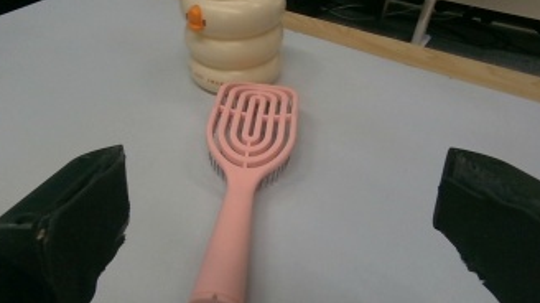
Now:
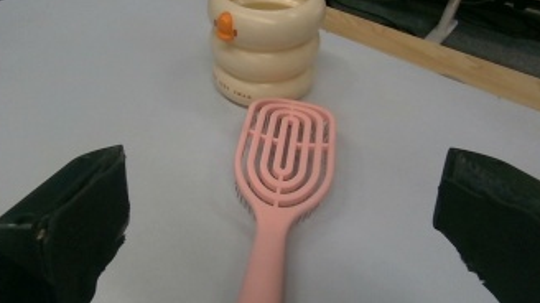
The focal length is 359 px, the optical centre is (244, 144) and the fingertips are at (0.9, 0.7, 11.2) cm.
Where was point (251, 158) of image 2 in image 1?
[221, 129]
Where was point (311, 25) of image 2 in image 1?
[274, 14]
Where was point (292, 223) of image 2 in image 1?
[259, 181]
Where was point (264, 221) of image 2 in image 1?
[233, 180]
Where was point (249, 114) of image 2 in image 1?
[219, 94]
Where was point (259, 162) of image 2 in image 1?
[229, 132]
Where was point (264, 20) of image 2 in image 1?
[230, 10]
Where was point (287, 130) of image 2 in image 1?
[254, 106]
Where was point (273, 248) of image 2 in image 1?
[242, 202]
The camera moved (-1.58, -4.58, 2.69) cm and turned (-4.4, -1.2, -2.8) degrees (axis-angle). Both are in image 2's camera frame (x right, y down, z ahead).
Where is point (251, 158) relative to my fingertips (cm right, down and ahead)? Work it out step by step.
Match in image 1: (221, 129)
Lens distortion: small
Without the rotation = (221, 129) rotated by (4.4, 1.2, 2.8) degrees = (230, 100)
Parallax in y = 100 - 158 = -58 px
Pixels from centre = 100 - 144 = -44 px
Depth = (focal length * move down - pixels from centre * move ahead) / parallax = (359 * (-4.58) - (-44) * 2.69) / (-58) = (-1644.22 - (-118.36)) / (-58) = -1525.86 / (-58) = 26.3 cm
Right of the camera = (x - centre x) * depth / focal length = (251 - 244) * 26.3 / 359 = 0.5 cm
Down from the camera = (y - centre y) * depth / focal length = (158 - 144) * 26.3 / 359 = 1.0 cm
From the fingertips = (right, down, depth) - fingertips = (0.5, 1.0, 26.3) - (0.9, 0.7, 11.2) = (-0.4, 0.3, 15.1) cm
Between the fingers? no
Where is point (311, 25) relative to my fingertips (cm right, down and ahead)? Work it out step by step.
Match in image 1: (274, 14)
Lens distortion: small
Without the rotation = (274, 14) rotated by (4.4, 1.2, 2.8) degrees = (290, -17)
Parallax in y = -17 - 25 = -42 px
Pixels from centre = -17 - 144 = -161 px
Depth = (focal length * move down - pixels from centre * move ahead) / parallax = (359 * (-4.58) - (-161) * 2.69) / (-42) = (-1644.22 - (-433.09)) / (-42) = -1211.13 / (-42) = 28.8 cm
Right of the camera = (x - centre x) * depth / focal length = (311 - 244) * 28.8 / 359 = 5.4 cm
Down from the camera = (y - centre y) * depth / focal length = (25 - 144) * 28.8 / 359 = -9.5 cm
From the fingertips = (right, down, depth) - fingertips = (5.4, -9.5, 28.8) - (0.9, 0.7, 11.2) = (4.5, -10.2, 17.6) cm
Between the fingers? no
